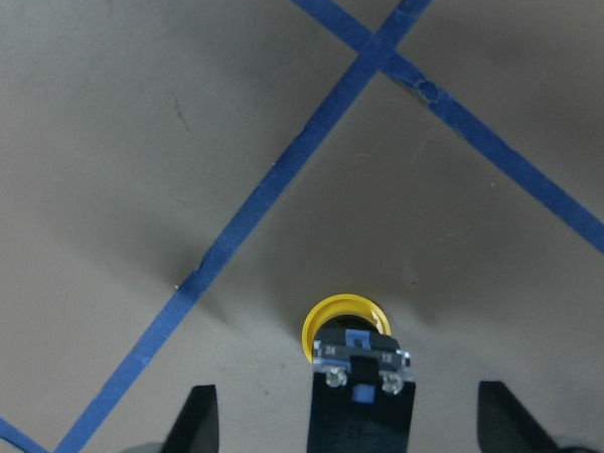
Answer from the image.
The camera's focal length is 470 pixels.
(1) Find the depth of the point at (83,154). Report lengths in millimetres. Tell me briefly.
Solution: From the lens, the point at (83,154) is about 205 mm away.
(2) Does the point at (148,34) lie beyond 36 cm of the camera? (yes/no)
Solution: no
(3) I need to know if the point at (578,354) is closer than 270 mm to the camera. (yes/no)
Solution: yes
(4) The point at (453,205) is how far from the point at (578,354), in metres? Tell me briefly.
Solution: The estimated distance from the point at (453,205) to the point at (578,354) is 0.089 m.
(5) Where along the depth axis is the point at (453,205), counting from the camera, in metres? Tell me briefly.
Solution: The camera sees the point at (453,205) at a depth of 0.201 m.
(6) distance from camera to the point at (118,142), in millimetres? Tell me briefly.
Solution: The distance between the lens and the point at (118,142) is 204 mm.
